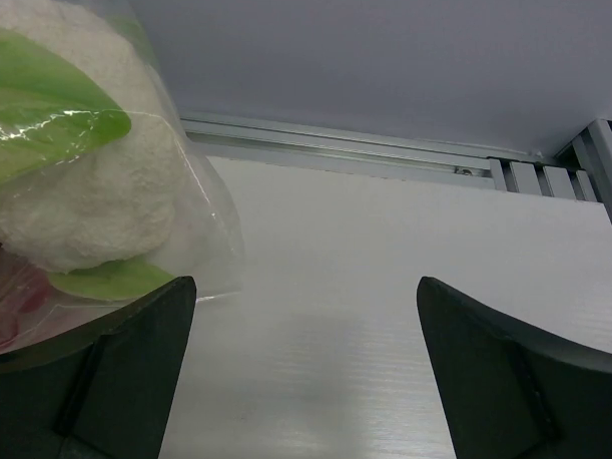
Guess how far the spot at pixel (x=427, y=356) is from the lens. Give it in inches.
Roughly 8 inches.

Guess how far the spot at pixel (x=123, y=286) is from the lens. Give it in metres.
Roughly 0.19 metres.

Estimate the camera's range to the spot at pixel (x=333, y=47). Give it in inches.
Roughly 11 inches.

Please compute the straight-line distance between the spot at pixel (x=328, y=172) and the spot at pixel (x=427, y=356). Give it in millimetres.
Roughly 129 millimetres.

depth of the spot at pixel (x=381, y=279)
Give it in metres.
Roughly 0.23 metres.

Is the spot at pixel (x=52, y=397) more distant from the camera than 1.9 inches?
Yes.

